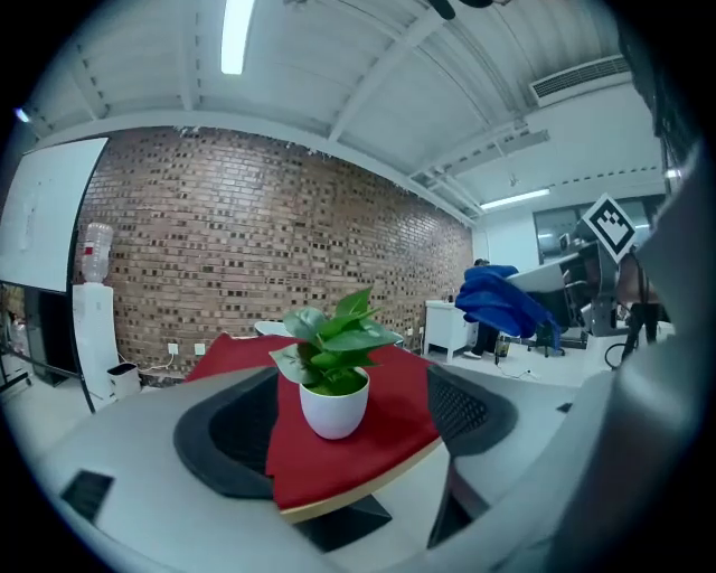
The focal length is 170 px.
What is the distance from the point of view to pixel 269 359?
488 millimetres

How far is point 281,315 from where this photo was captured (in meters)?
1.767
